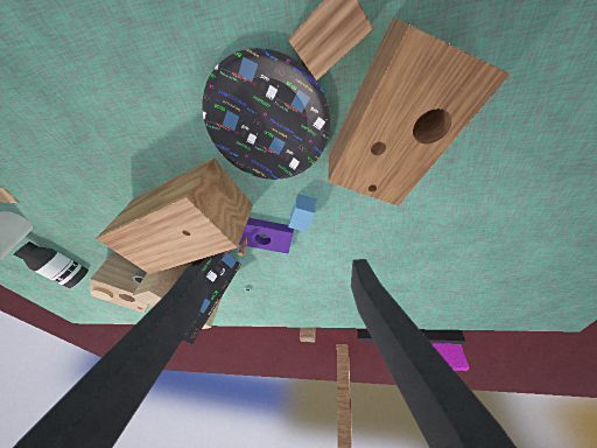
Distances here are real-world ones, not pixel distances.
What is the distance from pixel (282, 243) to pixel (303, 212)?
About 8.5 cm.
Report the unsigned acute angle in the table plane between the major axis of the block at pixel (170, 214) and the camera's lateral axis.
About 28°.
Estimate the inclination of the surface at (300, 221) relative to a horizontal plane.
About 0°.
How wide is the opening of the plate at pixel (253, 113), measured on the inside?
About 12.3 cm.
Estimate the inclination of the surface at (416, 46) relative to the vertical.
About 90°.
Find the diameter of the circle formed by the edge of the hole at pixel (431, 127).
About 2.7 cm.
